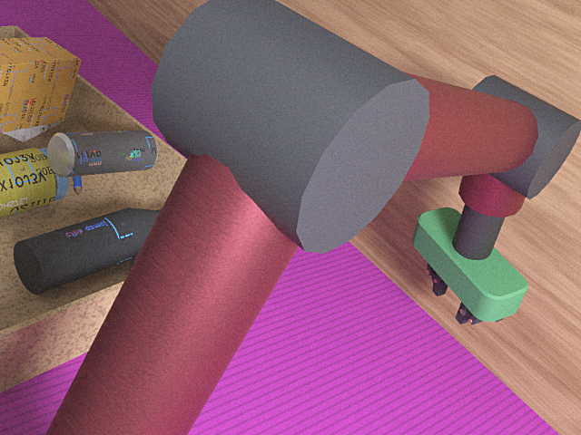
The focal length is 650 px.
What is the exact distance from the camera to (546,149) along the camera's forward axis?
0.536 meters

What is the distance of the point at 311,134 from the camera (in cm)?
22.7

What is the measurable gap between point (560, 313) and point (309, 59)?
590 mm

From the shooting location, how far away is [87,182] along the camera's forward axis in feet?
2.939

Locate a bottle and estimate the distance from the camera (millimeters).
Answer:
[82, 248], 706 millimeters

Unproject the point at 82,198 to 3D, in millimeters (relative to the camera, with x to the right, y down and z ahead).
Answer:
(-276, -25, 863)

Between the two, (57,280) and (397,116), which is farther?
(57,280)

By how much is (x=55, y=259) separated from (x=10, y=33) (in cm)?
55.5

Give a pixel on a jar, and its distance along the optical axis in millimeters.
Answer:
[28,181], 767 millimeters

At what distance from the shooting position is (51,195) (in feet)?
2.614

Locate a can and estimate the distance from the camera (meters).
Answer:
(101, 152), 0.787 meters

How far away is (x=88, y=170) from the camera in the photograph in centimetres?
78.5

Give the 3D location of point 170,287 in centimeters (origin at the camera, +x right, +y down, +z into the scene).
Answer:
(-5.0, 2.9, 27.0)

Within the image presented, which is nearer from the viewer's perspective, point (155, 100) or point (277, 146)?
point (277, 146)

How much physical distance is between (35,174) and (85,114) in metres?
0.246

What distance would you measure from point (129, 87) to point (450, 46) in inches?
24.50

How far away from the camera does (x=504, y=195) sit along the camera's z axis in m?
0.595

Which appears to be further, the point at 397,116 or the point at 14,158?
the point at 14,158

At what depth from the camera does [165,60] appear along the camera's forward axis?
263mm

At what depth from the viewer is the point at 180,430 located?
300 mm
